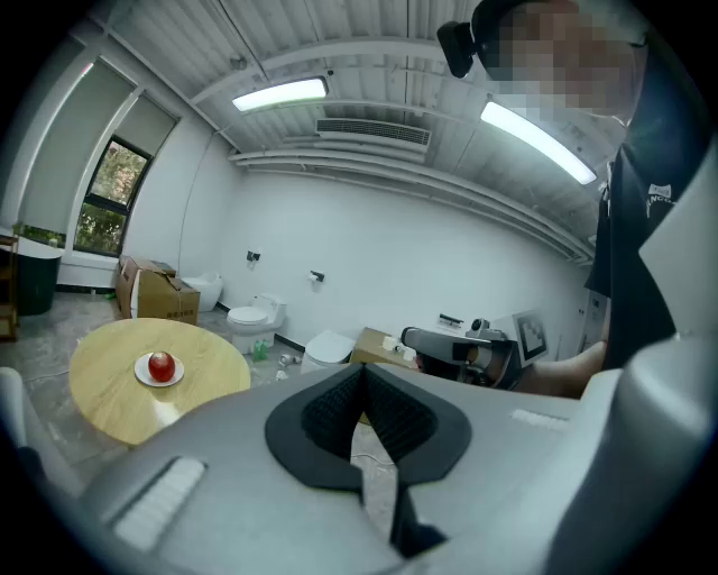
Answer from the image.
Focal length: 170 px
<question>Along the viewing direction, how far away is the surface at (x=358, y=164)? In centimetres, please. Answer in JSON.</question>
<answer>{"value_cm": 182}</answer>
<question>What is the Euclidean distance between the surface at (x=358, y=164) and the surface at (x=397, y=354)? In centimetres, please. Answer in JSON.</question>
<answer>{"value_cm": 216}</answer>
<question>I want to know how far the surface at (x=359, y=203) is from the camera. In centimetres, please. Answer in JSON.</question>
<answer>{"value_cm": 217}</answer>
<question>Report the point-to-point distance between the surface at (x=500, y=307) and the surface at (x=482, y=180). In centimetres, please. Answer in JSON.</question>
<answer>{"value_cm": 165}</answer>
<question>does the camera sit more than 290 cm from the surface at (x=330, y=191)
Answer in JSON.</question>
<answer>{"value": false}</answer>
